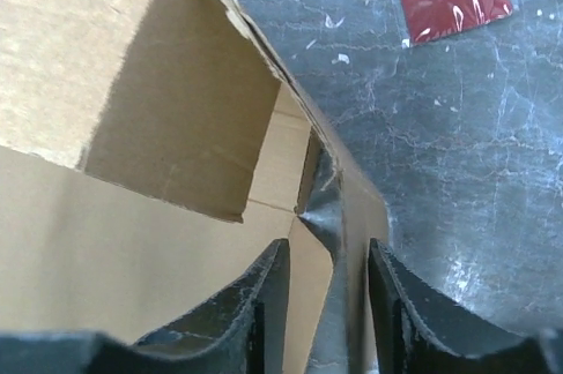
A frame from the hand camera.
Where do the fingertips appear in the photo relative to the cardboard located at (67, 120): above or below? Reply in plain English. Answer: The fingertips appear below the cardboard located at (67, 120) in the photo.
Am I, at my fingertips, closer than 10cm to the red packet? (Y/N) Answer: N.
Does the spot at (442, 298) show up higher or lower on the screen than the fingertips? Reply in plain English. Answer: The spot at (442, 298) is lower in the shot.
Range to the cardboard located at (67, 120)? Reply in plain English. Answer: About 13.1cm from the camera.
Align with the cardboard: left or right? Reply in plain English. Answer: Left, as far as I can tell.
